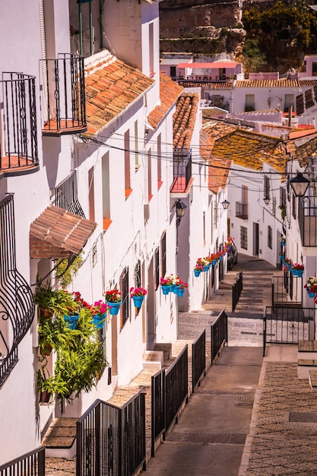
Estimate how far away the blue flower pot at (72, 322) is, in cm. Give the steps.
Opposite edges: (72, 314), (72, 330)
Real size ~ 17.4 cm
Size in the image = 330 - 314 = 16 px
Focal length ~ 980 px
Distance = focal length * real size / size in the image = 980 * 17.4 / 16 = 1065.8 cm
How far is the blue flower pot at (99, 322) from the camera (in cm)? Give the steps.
Opposite edges: (98, 314), (98, 329)
Real size ~ 19.3 cm
Size in the image = 329 - 314 = 15 px
Distance = focal length * real size / size in the image = 980 * 19.3 / 15 = 1260.9 cm
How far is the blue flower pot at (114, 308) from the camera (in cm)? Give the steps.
Opposite edges: (106, 304), (121, 304)
Real size ~ 22.5 cm
Size in the image = 121 - 106 = 15 px
Distance = focal length * real size / size in the image = 980 * 22.5 / 15 = 1470.0 cm
